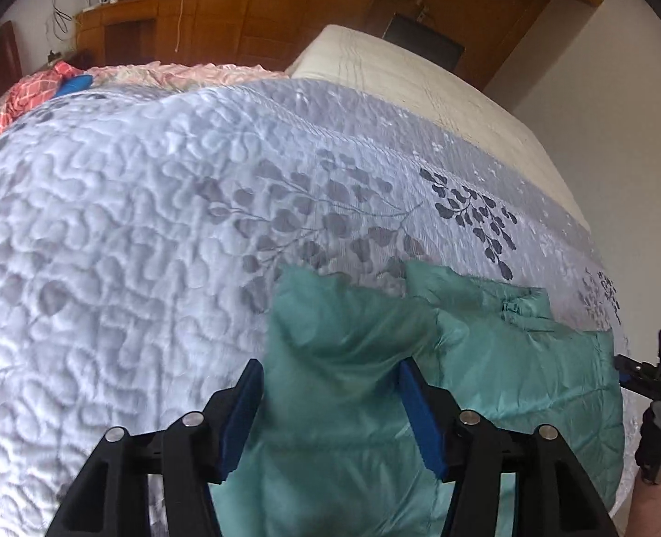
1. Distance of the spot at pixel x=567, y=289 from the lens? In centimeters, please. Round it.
about 35 cm
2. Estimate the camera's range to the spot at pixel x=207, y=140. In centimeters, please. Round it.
about 22 cm
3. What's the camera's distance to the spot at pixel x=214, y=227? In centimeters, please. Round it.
about 20 cm
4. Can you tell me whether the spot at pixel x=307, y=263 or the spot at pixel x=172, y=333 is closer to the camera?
the spot at pixel x=172, y=333
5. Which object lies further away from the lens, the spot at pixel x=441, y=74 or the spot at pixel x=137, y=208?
the spot at pixel x=441, y=74
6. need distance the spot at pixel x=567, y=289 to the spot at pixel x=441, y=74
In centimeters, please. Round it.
about 80 cm
